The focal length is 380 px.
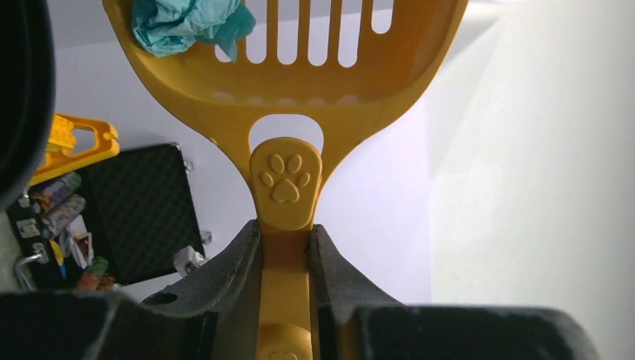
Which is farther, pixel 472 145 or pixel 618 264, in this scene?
pixel 618 264

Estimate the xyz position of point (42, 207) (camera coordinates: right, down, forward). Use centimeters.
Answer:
(-44.0, 4.3, 58.0)

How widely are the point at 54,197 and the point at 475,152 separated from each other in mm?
1015

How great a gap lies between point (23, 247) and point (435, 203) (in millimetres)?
947

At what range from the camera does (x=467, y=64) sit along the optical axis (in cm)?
102.4

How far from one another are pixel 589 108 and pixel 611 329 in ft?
2.595

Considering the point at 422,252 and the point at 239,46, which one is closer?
the point at 239,46

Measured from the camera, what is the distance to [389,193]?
102.6 cm

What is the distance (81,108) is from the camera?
785 millimetres

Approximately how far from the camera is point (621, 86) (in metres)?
1.165

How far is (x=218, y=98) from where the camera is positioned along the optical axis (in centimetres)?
11.7

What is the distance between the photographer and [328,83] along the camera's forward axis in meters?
0.127

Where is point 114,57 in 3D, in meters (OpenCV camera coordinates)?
(-0.433, -0.262, 0.785)

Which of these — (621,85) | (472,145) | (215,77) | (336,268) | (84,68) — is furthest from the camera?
(621,85)

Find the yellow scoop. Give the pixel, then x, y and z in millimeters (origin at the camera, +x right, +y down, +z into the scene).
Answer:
[284, 87], at (-11, -31, 125)

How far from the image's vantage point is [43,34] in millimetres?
191

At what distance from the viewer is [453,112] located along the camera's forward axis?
3.408ft

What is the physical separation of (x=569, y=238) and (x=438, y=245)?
0.473 meters
